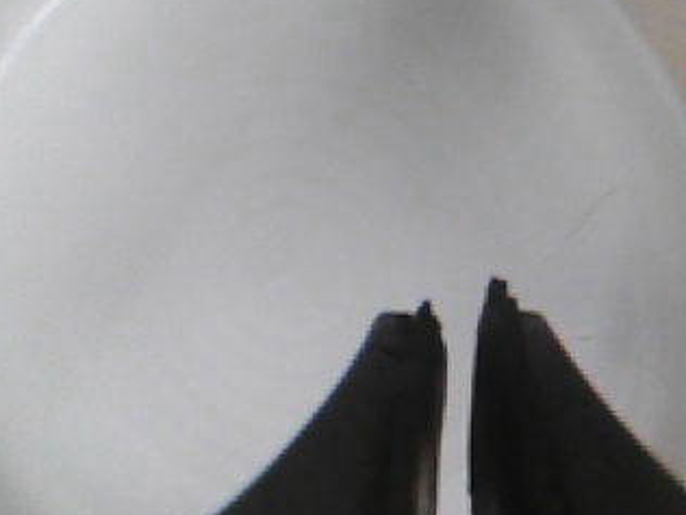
Query: does the point at (109, 324) sit further than 20 centimeters away from the lens
Yes or no?
Result: yes
Query: Which is nearest the camera out of the point at (270, 105) and the point at (561, 437)?
Result: The point at (561, 437) sits closer.
Query: What is the depth value of the point at (57, 133)?
Result: It's roughly 24.6 centimeters from the lens.
Query: Need depth of the point at (294, 40) from the camera.
Result: 22.8 centimeters, roughly.
Query: I want to know how far the point at (307, 383) is from the camera.
Result: I'd say 23.8 centimeters.
